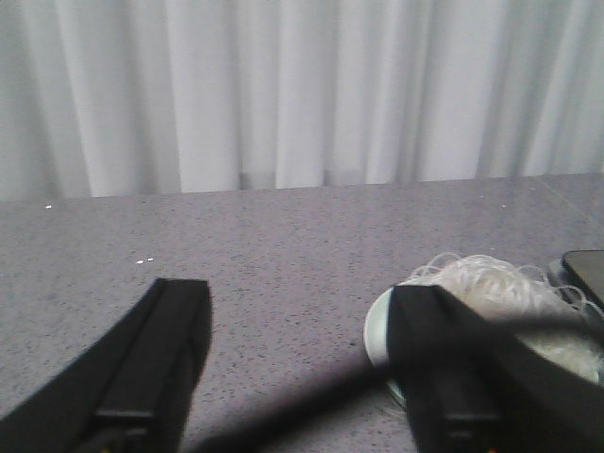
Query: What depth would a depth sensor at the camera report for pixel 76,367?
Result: The z-distance from the camera to pixel 76,367 is 7.7 centimeters.
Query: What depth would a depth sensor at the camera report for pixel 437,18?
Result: The z-distance from the camera to pixel 437,18 is 67.4 centimeters.
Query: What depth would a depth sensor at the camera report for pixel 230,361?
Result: The z-distance from the camera to pixel 230,361 is 40.7 centimeters.
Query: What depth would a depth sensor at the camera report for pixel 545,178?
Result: The z-distance from the camera to pixel 545,178 is 75.2 centimeters.
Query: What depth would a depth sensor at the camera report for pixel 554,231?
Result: The z-distance from the camera to pixel 554,231 is 60.0 centimeters.
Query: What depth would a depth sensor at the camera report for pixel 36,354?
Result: The z-distance from the camera to pixel 36,354 is 42.0 centimeters.
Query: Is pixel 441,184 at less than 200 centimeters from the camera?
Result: Yes.
